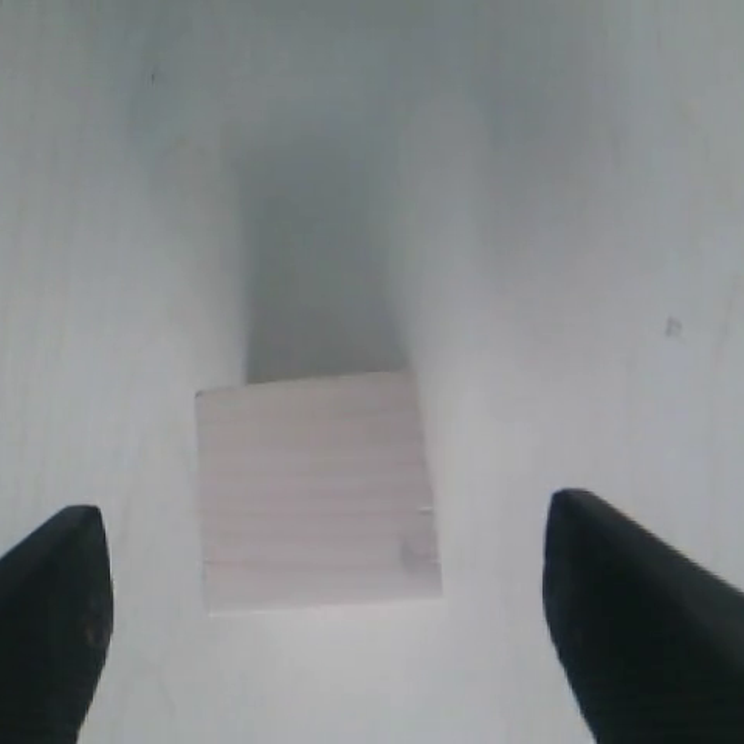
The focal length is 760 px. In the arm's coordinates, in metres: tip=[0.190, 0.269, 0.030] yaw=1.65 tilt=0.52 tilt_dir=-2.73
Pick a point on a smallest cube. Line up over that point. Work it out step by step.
Smallest cube: at (316, 489)
Going straight down, the gripper lands at: (330, 549)
Error right in the picture: about -0.002 m
Error up in the picture: about 0.010 m
Picture right, in the arm's axes = (cos(yaw), sin(yaw)) = (cos(1.65), sin(1.65)) = (-0.079, 0.997)
Picture up, in the arm's axes = (-sin(yaw), cos(yaw)) = (-0.997, -0.079)
Move = error right * picture right + error up * picture up = -0.002 * (-0.079, 0.997) + 0.010 * (-0.997, -0.079) = (-0.010, -0.003) m
New position = tip + move = (0.190, 0.269) + (-0.010, -0.003) = (0.180, 0.266) m
Distance to move = sqrt((-0.010)^2 + (-0.003)^2) = 0.010 m
Already lined up (within 0.02 m)? 0.010 < 0.02, so yes
